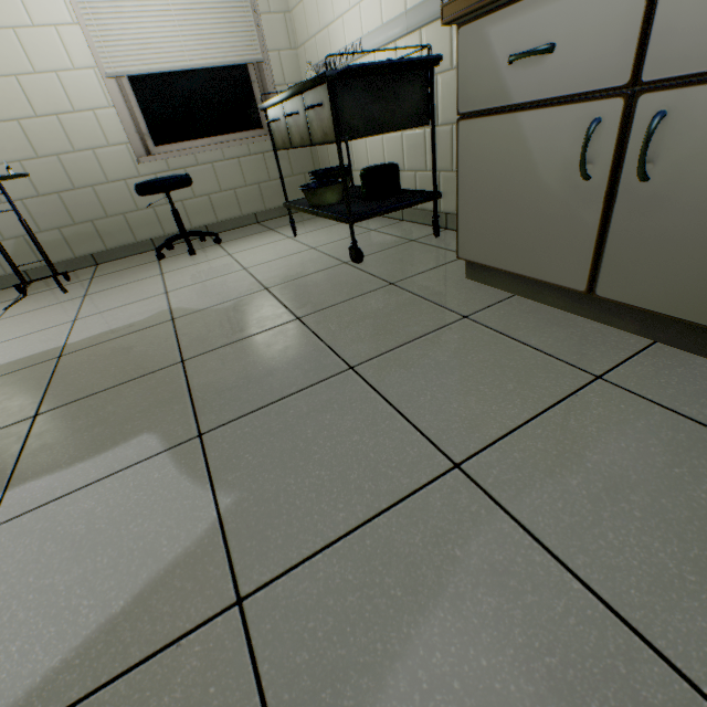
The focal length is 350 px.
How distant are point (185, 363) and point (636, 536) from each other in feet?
4.64

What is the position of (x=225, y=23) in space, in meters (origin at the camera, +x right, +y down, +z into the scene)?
(-1.05, -2.71, 2.90)

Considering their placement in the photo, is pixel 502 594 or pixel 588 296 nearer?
pixel 502 594

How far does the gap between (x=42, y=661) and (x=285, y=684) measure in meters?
0.43

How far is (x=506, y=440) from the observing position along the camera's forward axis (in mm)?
831

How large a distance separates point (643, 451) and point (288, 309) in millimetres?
1365

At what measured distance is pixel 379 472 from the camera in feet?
2.66

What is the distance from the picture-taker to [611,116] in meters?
0.90

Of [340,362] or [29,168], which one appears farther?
[29,168]

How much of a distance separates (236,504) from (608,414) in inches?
35.3

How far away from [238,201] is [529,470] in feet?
11.9

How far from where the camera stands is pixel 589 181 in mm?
1005

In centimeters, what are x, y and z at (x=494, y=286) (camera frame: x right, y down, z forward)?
(61, -29, 152)

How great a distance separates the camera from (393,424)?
3.05 feet

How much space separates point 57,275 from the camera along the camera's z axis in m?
2.75

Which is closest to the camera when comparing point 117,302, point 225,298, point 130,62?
point 225,298

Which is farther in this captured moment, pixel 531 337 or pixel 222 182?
pixel 222 182

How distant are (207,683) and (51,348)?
181 centimetres

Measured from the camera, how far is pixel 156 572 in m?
0.69

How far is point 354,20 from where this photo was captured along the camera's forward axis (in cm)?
244

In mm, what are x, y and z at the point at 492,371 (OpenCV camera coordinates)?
(412, 54, 1051)

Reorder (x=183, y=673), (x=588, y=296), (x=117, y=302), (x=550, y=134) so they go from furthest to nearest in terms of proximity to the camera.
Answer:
1. (x=117, y=302)
2. (x=588, y=296)
3. (x=550, y=134)
4. (x=183, y=673)

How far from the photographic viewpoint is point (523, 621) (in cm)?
54
